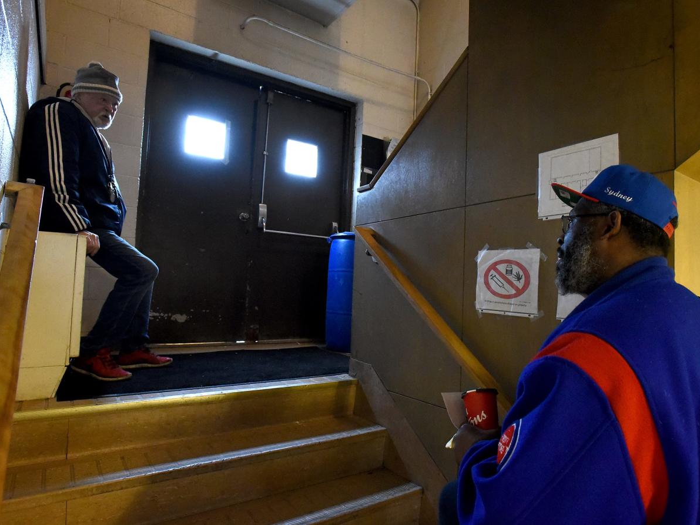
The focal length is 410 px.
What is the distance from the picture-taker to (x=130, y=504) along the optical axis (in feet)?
4.86

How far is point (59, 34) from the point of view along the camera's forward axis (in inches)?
99.1

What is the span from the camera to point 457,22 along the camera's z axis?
3790mm

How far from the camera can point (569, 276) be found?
3.35ft

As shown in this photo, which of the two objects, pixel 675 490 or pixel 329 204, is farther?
pixel 329 204

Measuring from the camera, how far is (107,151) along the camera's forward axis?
2.17m

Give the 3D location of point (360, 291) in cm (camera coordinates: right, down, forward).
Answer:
(6, 18, 252)

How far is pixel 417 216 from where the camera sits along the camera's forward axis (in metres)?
2.14

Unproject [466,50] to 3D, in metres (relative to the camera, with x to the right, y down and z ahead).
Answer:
(0.54, -0.99, 1.93)

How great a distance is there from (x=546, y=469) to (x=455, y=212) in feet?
4.58

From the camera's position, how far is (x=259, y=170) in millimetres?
3466

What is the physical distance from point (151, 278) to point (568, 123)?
6.59 ft

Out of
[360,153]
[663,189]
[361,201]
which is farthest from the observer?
[360,153]

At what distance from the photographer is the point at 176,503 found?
158 centimetres

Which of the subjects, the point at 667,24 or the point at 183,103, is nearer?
the point at 667,24

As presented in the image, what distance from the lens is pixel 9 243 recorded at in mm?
1043

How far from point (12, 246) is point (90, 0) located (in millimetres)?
2401

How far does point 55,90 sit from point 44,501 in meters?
2.29

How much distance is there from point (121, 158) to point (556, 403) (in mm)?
2893

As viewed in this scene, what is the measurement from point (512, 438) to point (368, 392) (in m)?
1.71

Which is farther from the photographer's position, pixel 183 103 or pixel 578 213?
pixel 183 103

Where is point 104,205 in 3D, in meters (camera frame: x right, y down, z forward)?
(-1.22, -0.28, 2.04)

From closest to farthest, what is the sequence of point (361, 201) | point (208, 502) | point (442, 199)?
1. point (208, 502)
2. point (442, 199)
3. point (361, 201)
